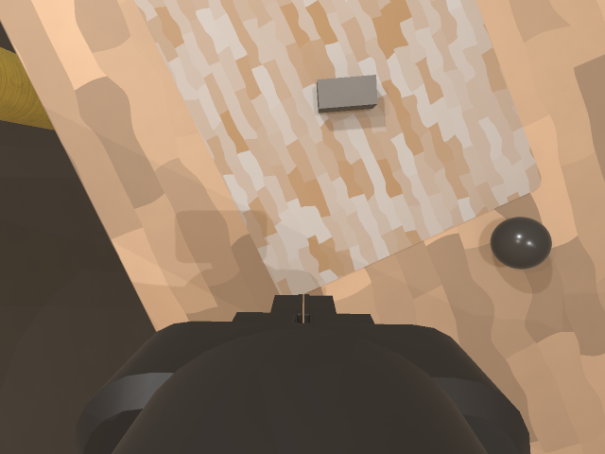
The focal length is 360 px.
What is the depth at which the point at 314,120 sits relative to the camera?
0.970 ft

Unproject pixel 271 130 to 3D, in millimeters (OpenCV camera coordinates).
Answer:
(-26, -80, 297)

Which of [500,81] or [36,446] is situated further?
[36,446]

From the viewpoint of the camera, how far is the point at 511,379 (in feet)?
1.078

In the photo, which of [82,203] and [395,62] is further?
[82,203]

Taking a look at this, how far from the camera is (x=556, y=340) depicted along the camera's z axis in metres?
0.323

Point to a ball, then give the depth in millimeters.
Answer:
(521,243), 270 millimeters

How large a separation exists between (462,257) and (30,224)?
661 mm

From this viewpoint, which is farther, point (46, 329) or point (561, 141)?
point (46, 329)

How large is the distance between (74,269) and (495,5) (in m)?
0.727

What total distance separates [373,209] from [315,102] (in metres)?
0.102

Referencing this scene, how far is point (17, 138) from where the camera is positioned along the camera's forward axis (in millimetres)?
645

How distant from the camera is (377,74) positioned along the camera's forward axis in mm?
290

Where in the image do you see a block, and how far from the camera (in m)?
(347, 94), 0.274 m

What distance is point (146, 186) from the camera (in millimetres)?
305

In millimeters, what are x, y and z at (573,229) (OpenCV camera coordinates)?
(235, 2, 308)

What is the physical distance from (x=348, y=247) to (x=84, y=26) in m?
0.282

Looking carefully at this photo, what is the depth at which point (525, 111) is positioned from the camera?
29.5cm

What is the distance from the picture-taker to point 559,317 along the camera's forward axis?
32.0cm
